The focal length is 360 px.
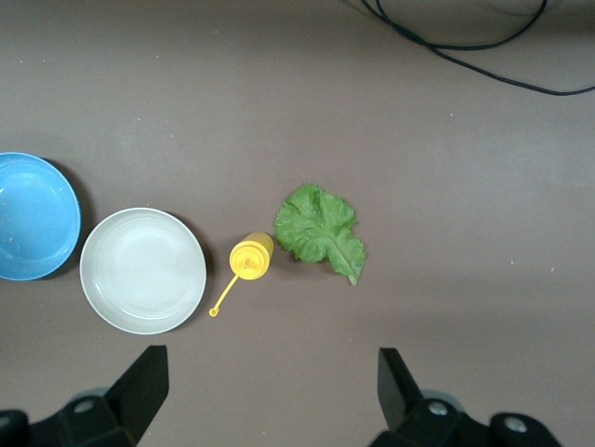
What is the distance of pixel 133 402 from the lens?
11.9 centimetres

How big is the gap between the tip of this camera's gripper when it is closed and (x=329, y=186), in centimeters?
42.0

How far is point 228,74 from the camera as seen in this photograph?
0.551 m

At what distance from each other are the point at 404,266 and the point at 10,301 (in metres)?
0.644

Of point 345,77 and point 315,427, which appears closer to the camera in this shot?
point 345,77

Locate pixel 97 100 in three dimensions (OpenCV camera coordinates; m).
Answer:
(-0.317, -0.195, 0.558)

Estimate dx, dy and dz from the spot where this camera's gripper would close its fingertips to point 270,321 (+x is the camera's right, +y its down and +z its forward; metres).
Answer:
(-0.037, 0.096, 0.417)

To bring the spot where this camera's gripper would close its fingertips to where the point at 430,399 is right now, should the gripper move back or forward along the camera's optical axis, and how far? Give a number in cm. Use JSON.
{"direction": "back", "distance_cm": 5.4}

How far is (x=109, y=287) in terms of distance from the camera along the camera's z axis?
56.9 cm

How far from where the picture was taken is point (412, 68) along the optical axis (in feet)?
1.789

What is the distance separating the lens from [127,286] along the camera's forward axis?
57.2 centimetres

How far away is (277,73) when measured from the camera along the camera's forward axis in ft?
1.803

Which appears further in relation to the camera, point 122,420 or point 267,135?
point 267,135

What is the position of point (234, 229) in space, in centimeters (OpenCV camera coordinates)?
(-10.3, 0.7, 57.0)

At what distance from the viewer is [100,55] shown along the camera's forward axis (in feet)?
1.814

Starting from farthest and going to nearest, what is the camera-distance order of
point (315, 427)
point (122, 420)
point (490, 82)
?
point (315, 427), point (490, 82), point (122, 420)

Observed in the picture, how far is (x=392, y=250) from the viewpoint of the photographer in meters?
0.568

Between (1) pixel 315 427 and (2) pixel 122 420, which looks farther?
(1) pixel 315 427

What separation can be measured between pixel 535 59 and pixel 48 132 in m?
0.763

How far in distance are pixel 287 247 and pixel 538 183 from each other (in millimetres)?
403

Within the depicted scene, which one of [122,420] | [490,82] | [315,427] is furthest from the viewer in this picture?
[315,427]

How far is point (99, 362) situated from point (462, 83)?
73.2 centimetres

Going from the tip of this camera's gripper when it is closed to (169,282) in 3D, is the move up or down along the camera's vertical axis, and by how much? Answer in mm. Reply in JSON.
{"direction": "down", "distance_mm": 32}

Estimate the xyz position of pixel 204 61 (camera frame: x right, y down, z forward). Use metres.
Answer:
(-0.146, -0.251, 0.550)

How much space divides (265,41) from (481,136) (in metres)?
0.362

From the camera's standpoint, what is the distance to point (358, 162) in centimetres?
55.8

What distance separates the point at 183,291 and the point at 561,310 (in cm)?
60.3
